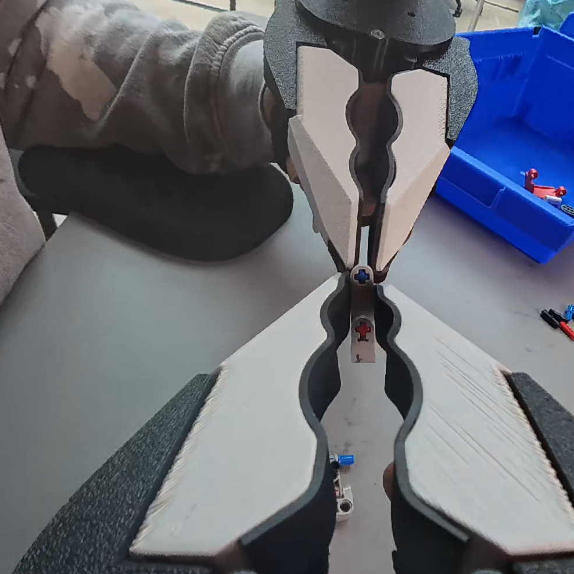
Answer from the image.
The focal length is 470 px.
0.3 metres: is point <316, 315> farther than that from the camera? no
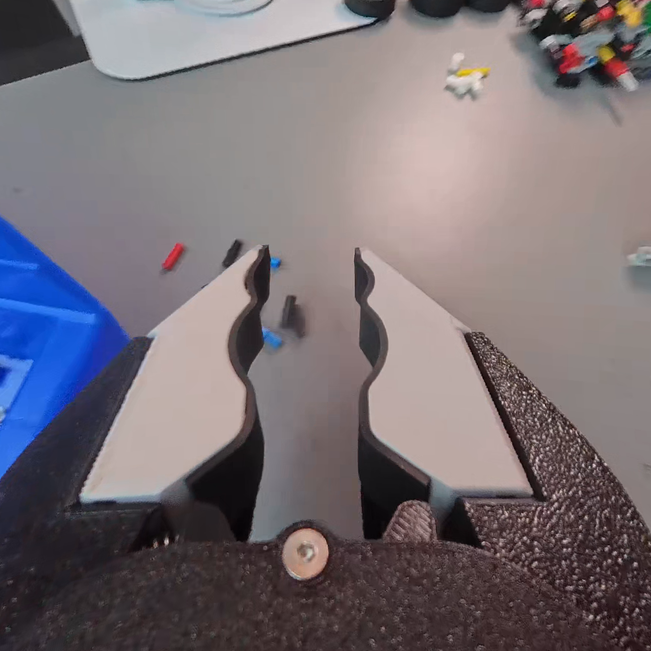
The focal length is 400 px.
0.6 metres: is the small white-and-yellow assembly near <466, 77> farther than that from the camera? no
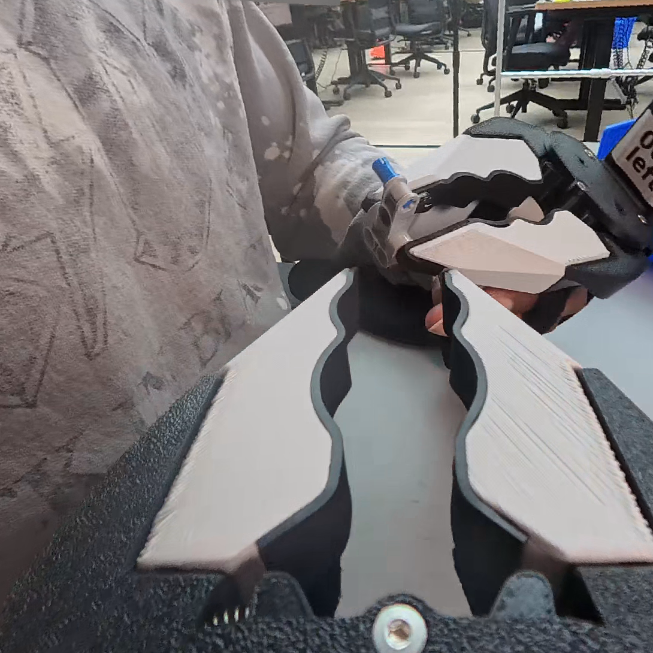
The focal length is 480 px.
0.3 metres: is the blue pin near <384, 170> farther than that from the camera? no
